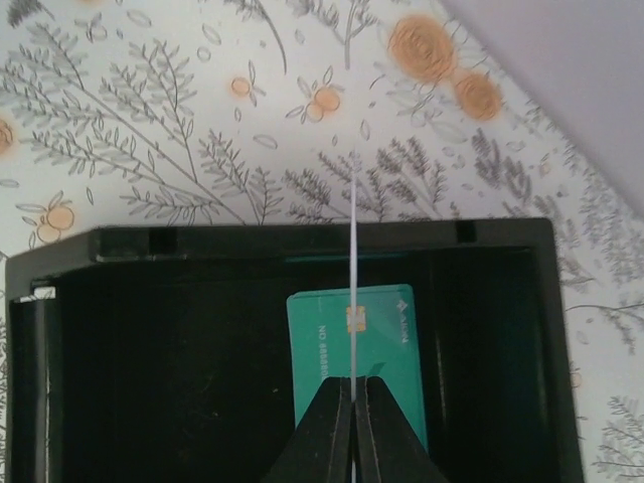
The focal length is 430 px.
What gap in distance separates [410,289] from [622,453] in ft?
0.532

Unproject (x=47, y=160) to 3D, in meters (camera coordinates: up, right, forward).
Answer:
(0.034, -0.114, 0.187)

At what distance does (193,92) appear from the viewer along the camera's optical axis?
0.671 ft

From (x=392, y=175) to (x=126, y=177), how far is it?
0.407 ft

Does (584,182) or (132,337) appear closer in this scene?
(132,337)

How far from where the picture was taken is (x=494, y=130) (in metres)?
0.237

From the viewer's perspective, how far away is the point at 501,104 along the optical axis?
0.240m

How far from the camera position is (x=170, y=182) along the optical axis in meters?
0.196

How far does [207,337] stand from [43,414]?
0.065m

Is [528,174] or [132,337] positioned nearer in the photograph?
[132,337]

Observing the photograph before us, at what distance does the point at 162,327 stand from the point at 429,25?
0.208m

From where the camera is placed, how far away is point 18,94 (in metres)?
0.189

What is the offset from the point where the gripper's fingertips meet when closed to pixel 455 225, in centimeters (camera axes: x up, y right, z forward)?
(4.0, 3.4, 3.9)

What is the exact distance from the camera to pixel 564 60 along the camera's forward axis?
0.222 meters

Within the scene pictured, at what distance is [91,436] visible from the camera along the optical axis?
155 millimetres

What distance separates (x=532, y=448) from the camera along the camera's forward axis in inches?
5.54

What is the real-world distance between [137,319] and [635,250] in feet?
0.897

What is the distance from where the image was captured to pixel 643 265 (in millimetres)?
245

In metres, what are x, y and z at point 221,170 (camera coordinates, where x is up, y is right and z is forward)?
(0.032, -0.046, 0.202)

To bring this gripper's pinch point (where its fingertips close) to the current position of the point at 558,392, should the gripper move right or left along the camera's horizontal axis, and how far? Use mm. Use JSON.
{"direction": "right", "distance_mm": 69}

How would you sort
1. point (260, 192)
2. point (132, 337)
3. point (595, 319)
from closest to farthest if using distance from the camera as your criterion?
point (132, 337) < point (260, 192) < point (595, 319)

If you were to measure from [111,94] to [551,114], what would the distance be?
9.22 inches

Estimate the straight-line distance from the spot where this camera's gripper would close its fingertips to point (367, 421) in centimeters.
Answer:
2.6

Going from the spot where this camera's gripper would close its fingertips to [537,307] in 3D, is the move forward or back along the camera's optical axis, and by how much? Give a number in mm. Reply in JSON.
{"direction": "forward", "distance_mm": 42}

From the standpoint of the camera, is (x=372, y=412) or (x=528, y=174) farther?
(x=528, y=174)

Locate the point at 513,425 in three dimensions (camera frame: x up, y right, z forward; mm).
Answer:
(-66, 69, 149)

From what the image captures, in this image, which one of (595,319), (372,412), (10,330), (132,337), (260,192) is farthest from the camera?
(595,319)
